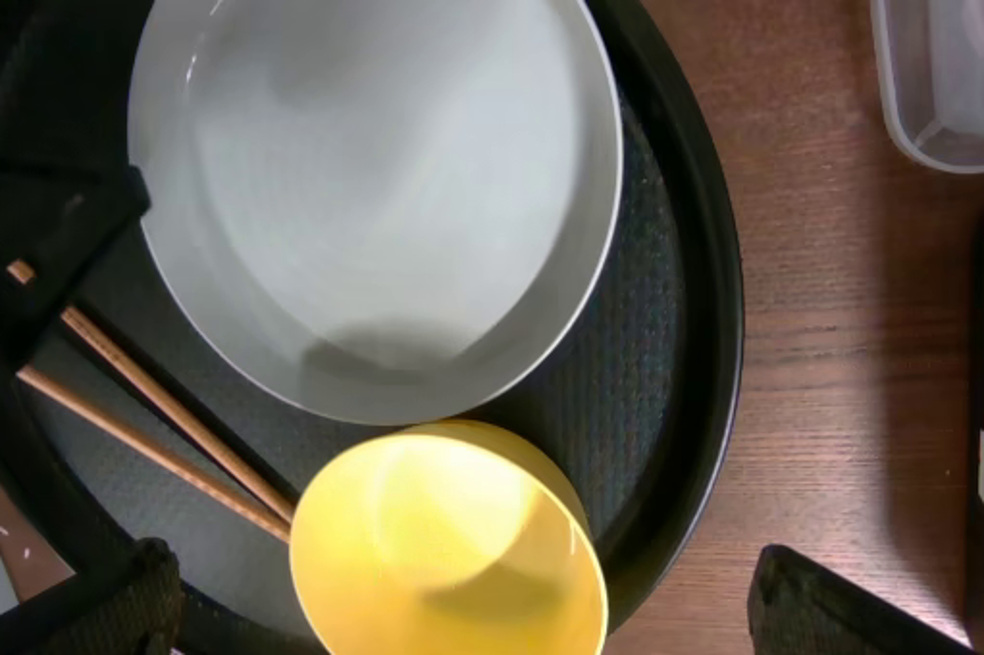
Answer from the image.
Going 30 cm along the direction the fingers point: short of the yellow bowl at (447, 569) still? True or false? false
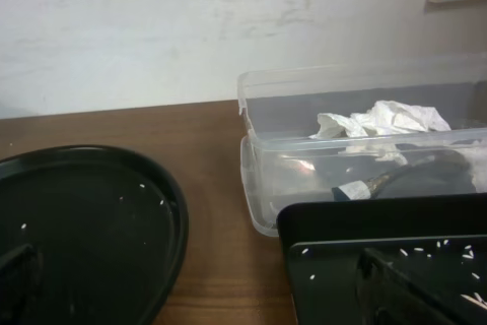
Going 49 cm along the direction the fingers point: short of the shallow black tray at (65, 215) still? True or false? false
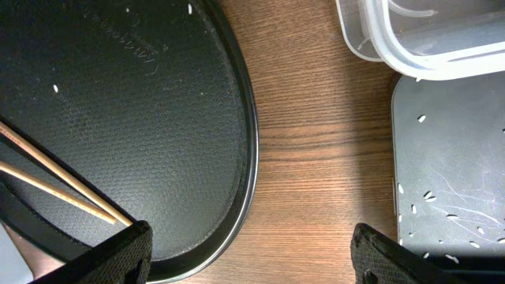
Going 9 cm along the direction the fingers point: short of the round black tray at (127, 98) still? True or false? true
